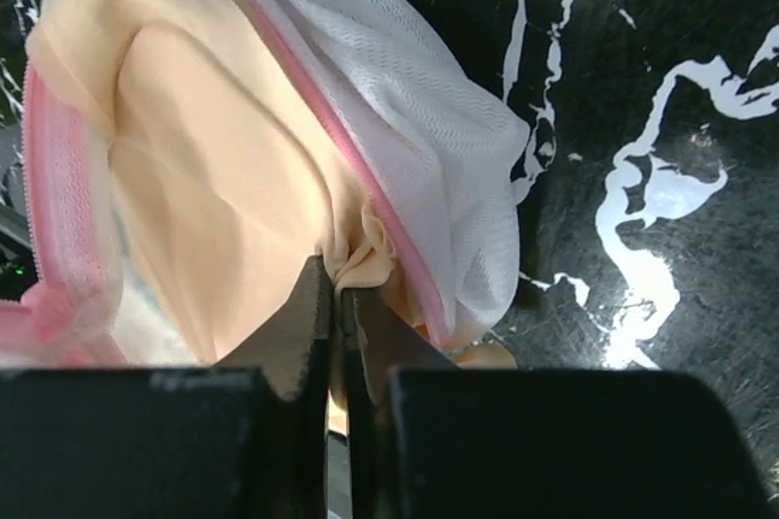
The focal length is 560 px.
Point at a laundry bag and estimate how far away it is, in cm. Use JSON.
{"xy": [246, 112], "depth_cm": 12.9}
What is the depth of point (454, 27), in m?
0.137
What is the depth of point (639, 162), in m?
0.130
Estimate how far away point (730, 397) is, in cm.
15.4
